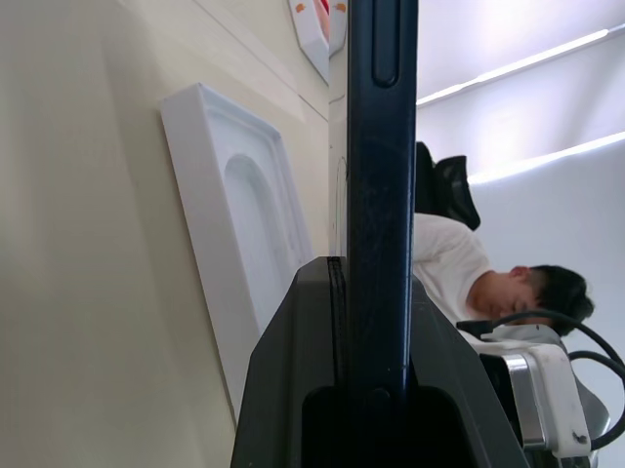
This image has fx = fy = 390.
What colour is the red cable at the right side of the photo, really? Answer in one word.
Black
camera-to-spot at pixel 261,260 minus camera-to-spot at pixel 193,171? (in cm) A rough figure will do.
5 centimetres
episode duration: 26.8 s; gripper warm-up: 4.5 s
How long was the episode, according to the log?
26.8 s
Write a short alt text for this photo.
A sideways view past a dark gripper shows a white tray on a pale surface and a dark-haired person in the background.
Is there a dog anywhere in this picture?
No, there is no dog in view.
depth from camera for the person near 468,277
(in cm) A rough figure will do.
102 centimetres
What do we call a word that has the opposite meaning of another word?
A word with the opposite meaning is called an antonym.
